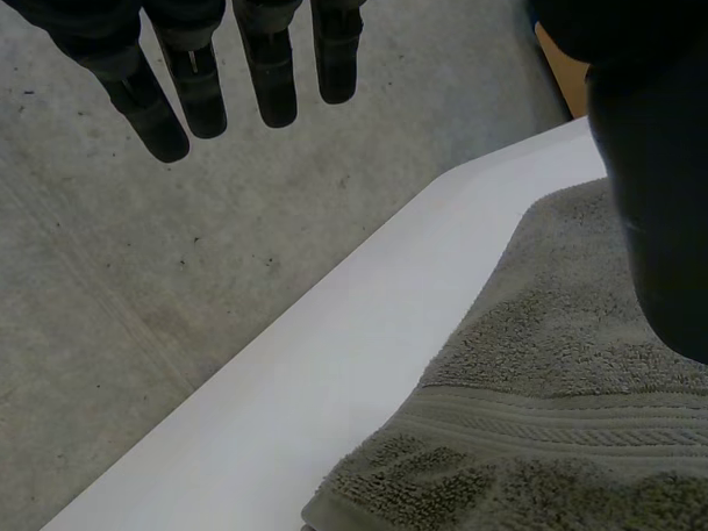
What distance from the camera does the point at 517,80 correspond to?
1.176 meters

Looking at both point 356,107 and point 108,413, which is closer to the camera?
point 108,413

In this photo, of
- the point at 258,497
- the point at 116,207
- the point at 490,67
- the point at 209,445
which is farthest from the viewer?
the point at 490,67

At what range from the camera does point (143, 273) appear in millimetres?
603

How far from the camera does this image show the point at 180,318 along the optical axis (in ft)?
2.047

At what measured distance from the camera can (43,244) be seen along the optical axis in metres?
0.541

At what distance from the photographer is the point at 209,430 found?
1.565 ft

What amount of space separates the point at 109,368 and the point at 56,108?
333mm

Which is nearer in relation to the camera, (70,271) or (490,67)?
(70,271)

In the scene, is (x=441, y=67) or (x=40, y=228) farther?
(x=441, y=67)

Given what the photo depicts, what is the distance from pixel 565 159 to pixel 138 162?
556 millimetres

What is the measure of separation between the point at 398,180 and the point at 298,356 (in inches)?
19.05

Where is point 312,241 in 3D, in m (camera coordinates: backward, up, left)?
(-0.761, 0.040, 0.070)

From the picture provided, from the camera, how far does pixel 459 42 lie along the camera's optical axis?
1056 millimetres

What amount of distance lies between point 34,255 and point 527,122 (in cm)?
110.6

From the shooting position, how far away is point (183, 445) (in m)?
0.480

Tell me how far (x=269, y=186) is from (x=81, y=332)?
1.106ft

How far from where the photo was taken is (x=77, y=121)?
57.8cm

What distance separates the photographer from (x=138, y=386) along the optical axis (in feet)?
1.915

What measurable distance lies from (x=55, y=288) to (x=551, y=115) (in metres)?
1.231

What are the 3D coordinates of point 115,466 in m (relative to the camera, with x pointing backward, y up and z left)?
(-0.538, -0.243, 0.287)

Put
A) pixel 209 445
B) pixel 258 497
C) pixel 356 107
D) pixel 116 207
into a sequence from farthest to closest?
1. pixel 356 107
2. pixel 116 207
3. pixel 209 445
4. pixel 258 497

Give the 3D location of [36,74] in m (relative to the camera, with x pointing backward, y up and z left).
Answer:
(-0.558, 0.235, 0.391)
